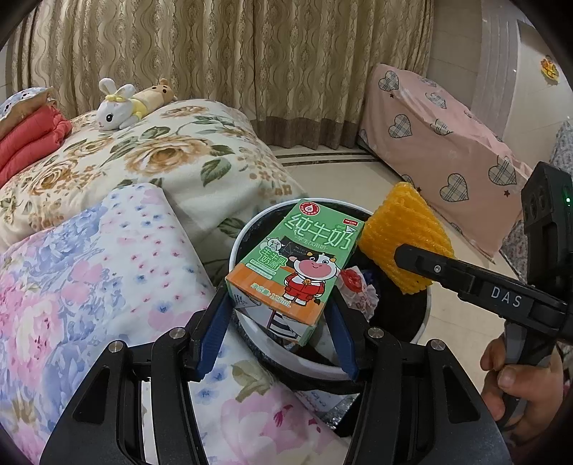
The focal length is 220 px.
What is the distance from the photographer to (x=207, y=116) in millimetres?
565

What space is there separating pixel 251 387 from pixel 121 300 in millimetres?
156

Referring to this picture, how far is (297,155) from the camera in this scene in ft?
5.180

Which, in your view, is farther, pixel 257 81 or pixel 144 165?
pixel 257 81

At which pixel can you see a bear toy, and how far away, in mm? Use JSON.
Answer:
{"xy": [158, 95], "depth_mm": 631}

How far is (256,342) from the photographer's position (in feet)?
0.509

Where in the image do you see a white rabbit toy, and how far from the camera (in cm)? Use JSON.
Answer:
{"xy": [116, 111], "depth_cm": 48.5}

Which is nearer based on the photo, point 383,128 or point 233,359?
point 233,359

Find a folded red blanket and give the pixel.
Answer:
(29, 140)

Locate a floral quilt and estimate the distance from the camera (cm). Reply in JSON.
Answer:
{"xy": [161, 157], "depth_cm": 37.3}

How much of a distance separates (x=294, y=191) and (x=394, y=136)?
4.412 feet

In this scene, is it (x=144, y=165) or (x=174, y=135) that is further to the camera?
(x=174, y=135)

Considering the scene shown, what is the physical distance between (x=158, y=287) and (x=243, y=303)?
5.63 inches

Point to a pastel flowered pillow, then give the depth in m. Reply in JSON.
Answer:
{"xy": [90, 268], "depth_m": 0.202}

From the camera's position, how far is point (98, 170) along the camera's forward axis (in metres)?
0.351

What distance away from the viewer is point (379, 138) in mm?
1477

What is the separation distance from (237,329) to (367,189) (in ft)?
4.504

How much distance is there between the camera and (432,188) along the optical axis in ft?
3.864

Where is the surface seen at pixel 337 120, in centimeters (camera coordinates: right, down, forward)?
(48.9, -90.9, 152.6)

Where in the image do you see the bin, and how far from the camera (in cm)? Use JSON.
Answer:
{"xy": [236, 250], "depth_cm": 19.6}

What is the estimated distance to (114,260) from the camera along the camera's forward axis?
0.710 feet

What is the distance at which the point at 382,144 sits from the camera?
4.803ft

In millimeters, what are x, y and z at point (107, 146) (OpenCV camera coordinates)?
(-444, -235, 423)
